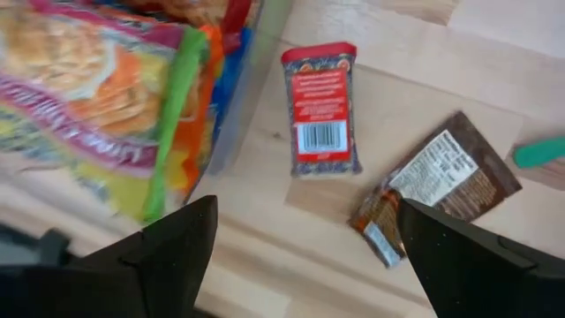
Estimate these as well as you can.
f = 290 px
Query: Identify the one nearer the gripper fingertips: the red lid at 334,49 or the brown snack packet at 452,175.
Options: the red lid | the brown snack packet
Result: the red lid
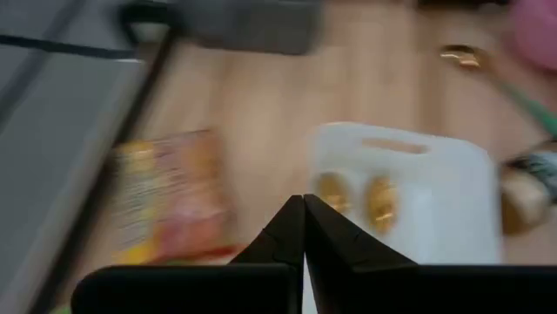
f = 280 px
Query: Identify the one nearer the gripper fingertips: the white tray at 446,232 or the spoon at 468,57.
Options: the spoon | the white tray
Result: the white tray
